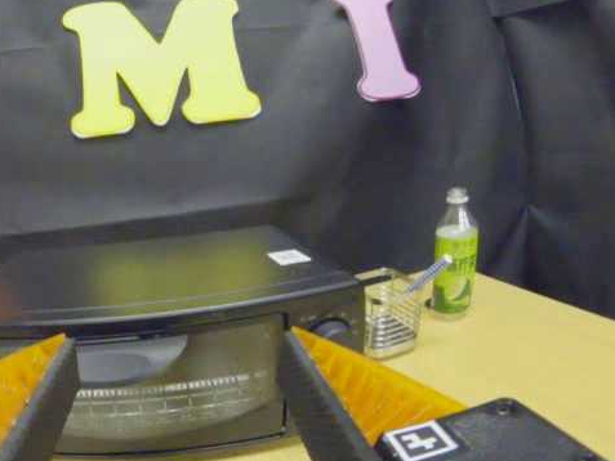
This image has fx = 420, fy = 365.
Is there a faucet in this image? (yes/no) no
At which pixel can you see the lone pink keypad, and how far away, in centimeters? not in frame
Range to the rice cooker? can't see any rice cooker
I want to know how far the green bottle is from the camera. 51.3 centimetres
What's the 3D distance point [433, 21] to the black toaster oven at [154, 326]? 98.6 centimetres
Tell me how far into the scene point [65, 23] sits, measured from the camera. 60.4 centimetres
Roughly how far is point [29, 0] from point [142, 58] in the actual scene? 28.9 centimetres
